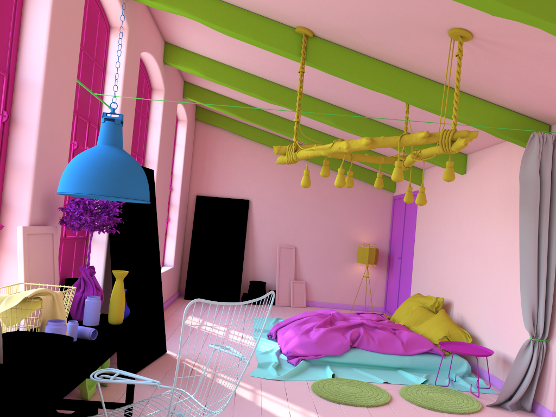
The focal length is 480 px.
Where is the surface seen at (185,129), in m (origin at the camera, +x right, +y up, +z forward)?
(-1.81, 1.66, 9.47)

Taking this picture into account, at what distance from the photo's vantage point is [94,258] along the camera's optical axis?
16.5 ft

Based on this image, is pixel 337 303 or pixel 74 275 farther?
pixel 337 303

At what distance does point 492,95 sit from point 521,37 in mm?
1194

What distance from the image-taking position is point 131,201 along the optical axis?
3.08 m

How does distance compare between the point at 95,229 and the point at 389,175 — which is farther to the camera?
the point at 389,175

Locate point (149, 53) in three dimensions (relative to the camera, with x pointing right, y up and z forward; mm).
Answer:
(-1626, 2025, 6073)

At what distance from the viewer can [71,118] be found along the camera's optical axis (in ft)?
12.5

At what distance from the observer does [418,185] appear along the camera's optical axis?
8.94 meters

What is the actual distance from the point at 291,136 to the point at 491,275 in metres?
4.26

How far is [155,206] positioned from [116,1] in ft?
7.53

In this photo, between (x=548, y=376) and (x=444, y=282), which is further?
(x=444, y=282)

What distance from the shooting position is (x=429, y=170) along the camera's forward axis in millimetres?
8507

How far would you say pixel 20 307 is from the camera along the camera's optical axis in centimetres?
266

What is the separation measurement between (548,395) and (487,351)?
0.91 metres

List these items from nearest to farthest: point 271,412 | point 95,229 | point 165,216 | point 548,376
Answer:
1. point 95,229
2. point 271,412
3. point 548,376
4. point 165,216

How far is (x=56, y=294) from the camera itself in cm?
274

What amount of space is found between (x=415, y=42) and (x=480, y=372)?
412 centimetres

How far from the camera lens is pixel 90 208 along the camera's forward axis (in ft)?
11.5

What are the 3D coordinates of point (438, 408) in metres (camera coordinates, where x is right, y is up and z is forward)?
(1.55, -1.87, 4.65)

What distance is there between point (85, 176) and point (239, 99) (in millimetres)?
6215

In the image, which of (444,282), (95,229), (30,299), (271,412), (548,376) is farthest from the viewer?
(444,282)

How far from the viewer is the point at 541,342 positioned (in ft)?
15.5
